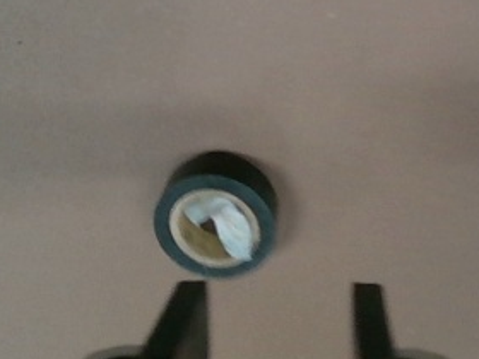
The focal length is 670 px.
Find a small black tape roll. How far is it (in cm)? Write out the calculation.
Location: (216, 182)
Edge pixels: (192, 271), (247, 160)
Size in pixels = sqrt((247 - 192)^2 + (271 - 160)^2) = 124 px
True size: about 5.2 cm
Depth = focal length * true size / size in pixels = 670 * 5.2 / 124 = 28.1 cm
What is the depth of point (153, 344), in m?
0.130
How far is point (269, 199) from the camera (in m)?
0.278
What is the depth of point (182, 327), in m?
0.137
